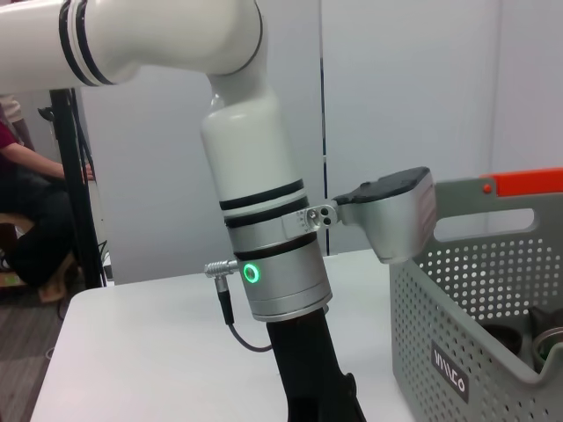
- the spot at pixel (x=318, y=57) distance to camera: 86.8 cm
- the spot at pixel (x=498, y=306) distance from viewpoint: 58.1 cm
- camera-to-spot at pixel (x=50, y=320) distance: 229.2 cm
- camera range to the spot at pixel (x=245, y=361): 59.6 cm
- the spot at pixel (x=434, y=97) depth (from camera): 87.8 cm
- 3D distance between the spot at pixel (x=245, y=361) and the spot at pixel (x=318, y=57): 50.9 cm
